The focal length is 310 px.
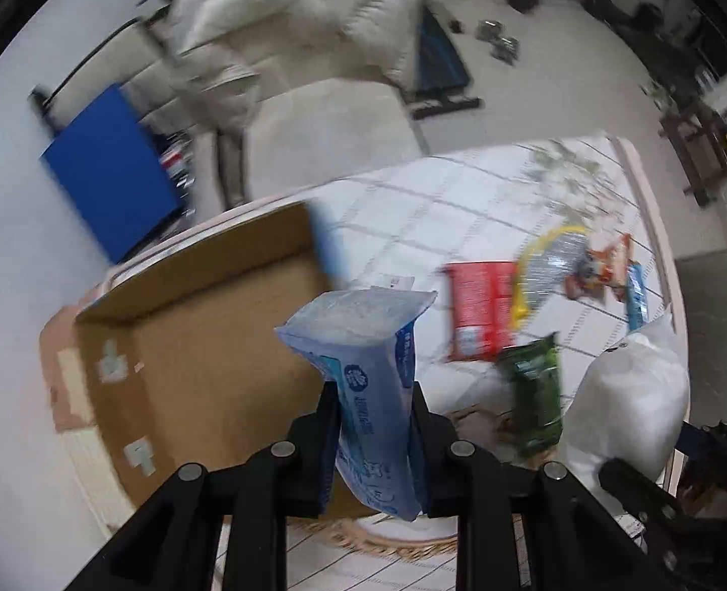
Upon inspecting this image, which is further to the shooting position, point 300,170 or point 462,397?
point 300,170

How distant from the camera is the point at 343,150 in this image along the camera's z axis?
666mm

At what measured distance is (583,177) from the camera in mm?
311

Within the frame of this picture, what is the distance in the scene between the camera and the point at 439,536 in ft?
0.982

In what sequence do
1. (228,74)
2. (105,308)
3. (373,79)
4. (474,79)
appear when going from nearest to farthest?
(105,308)
(228,74)
(373,79)
(474,79)

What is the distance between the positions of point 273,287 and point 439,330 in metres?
0.187

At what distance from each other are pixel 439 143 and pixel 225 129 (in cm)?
77.2

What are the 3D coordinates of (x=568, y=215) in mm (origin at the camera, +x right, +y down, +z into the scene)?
(252, -101, 311)

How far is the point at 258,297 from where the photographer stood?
13.12 inches

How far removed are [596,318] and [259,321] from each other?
40.5 centimetres

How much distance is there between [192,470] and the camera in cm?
6.5

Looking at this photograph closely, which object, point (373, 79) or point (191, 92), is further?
point (373, 79)

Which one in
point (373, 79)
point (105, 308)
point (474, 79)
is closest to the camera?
point (105, 308)

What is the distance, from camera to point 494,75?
1068 millimetres

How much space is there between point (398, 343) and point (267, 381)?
271mm

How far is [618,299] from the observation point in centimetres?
27.5

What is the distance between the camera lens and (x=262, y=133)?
0.690 m

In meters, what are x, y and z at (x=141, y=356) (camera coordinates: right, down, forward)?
(-0.315, 0.083, 0.347)

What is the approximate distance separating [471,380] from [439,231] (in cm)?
16.7

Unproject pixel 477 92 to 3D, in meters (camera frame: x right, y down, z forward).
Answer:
(0.491, -0.896, 1.068)

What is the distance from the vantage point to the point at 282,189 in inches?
26.48

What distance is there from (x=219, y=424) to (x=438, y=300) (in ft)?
0.994

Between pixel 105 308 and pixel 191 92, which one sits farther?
pixel 191 92
